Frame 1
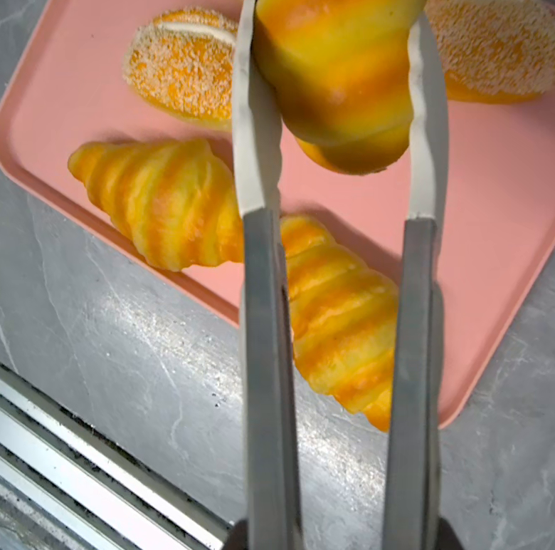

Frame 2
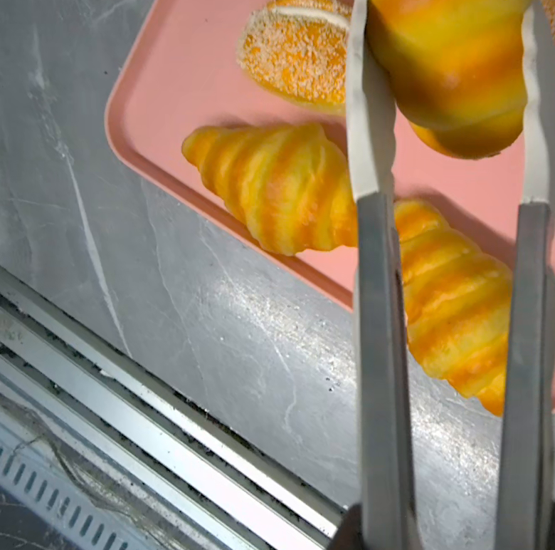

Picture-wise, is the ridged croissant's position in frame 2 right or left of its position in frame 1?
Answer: right
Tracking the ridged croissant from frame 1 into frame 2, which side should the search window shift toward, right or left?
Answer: right
